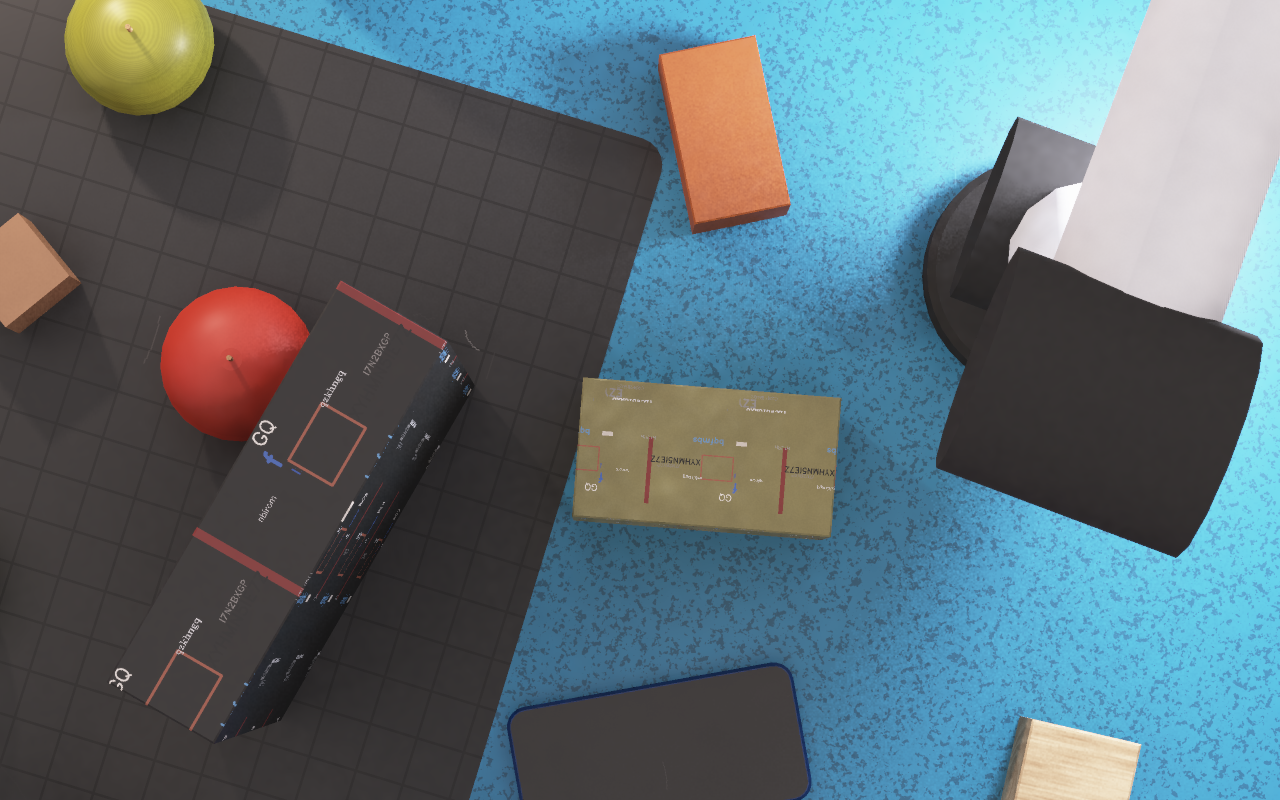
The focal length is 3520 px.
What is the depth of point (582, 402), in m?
1.70
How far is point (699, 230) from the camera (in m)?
1.77
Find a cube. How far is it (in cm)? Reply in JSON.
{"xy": [29, 274], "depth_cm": 174.1}
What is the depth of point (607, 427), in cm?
169.8
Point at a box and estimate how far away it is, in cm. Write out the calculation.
Pixel: (706, 459)
Endpoints: (577, 448), (835, 469)
Size in the image = sqrt((835 - 577)^2 + (469 - 448)^2) = 259 px
Real size ≈ 12.5 cm
Distance = focal length * real size / size in the image = 3520 * 12.5 / 259 = 169.9 cm
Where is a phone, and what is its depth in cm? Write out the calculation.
Pixel: (667, 741)
Endpoints: (516, 779), (801, 728)
Size in the image = sqrt((801 - 516)^2 + (779 - 728)^2) = 290 px
Real size ≈ 14.5 cm
Distance = focal length * real size / size in the image = 3520 * 14.5 / 290 = 176.0 cm
